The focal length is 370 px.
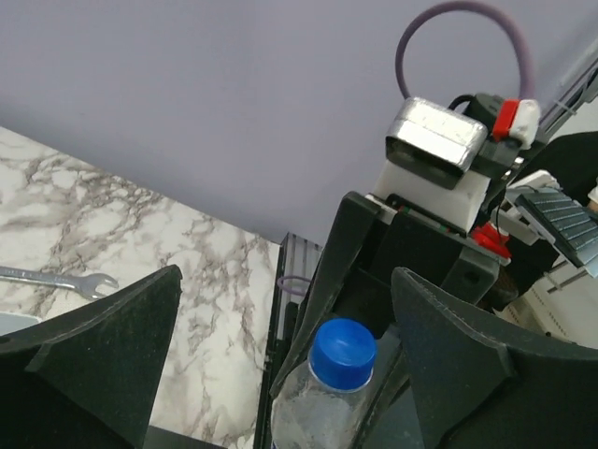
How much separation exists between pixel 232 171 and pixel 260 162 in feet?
0.212

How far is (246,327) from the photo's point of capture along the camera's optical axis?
24.14 inches

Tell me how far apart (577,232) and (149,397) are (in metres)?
0.746

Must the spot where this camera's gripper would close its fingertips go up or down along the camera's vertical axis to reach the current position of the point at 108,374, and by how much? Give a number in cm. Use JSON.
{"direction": "down", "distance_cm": 1.9}

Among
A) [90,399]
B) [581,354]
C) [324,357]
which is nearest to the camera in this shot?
[581,354]

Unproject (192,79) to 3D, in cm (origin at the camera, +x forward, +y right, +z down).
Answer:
(66.9, -20.1, -27.5)

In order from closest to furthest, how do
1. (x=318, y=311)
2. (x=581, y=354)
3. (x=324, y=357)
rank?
(x=581, y=354), (x=324, y=357), (x=318, y=311)

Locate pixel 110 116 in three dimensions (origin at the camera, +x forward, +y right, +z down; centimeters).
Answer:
(71.2, -37.6, -22.1)

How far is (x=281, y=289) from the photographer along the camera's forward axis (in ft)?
2.365

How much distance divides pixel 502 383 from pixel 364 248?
0.549ft

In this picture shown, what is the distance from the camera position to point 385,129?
2.332 ft

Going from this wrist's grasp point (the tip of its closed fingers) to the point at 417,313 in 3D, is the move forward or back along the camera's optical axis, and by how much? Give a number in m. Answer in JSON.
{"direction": "back", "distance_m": 0.033}

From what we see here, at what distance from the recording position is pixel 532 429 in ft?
0.205

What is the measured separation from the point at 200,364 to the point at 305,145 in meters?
0.446

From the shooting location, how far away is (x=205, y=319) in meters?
0.587

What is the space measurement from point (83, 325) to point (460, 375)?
0.295ft

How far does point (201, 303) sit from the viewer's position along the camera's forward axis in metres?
0.606

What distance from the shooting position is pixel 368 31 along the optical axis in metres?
0.615

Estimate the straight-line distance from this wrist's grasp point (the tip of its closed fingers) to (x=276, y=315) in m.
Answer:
0.536

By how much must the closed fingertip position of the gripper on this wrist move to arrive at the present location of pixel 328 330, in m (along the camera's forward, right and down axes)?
(0.031, 0.020, 0.031)

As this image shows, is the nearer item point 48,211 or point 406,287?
point 406,287

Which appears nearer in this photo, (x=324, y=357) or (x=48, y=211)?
(x=324, y=357)

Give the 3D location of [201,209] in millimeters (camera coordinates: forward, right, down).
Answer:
(826, -227, -45)

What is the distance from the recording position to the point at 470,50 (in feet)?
2.050

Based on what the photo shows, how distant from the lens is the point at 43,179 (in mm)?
641

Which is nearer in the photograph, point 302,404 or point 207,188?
point 302,404
